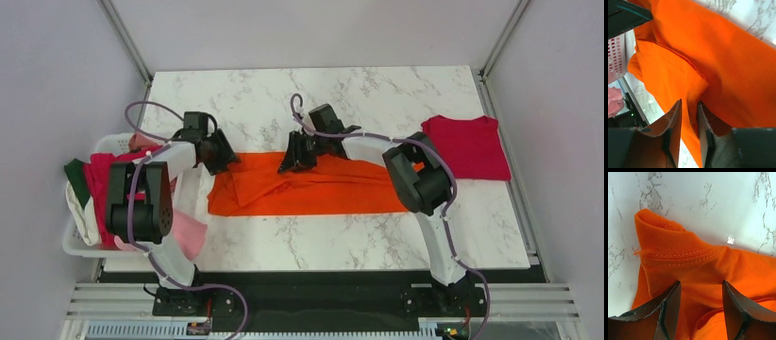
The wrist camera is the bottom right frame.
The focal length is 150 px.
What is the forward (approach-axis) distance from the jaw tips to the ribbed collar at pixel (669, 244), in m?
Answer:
About 0.005 m, forward only.
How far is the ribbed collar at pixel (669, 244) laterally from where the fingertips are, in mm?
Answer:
From here, 23 mm left.
